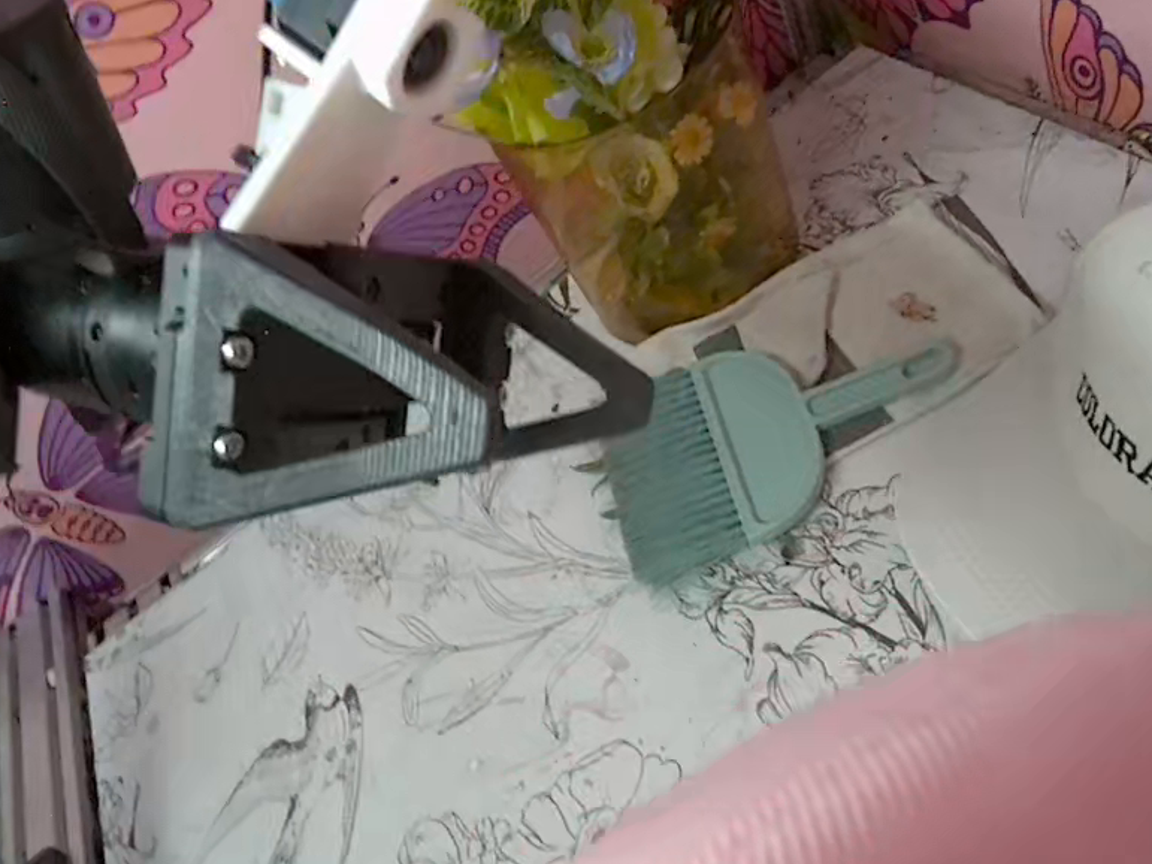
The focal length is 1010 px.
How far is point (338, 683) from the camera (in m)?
0.601
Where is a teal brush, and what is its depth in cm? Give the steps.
Position in the image: (716, 471)
Edges: (615, 501), (955, 354)
Apparent size = √((955 − 615)² + (501 − 354)²) = 370 px
Physical size ≈ 19.5 cm
Distance = focal length × physical size / apparent size = 1010 × 19.5 / 370 = 53.2 cm
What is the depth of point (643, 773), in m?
0.478
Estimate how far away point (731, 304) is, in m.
0.630
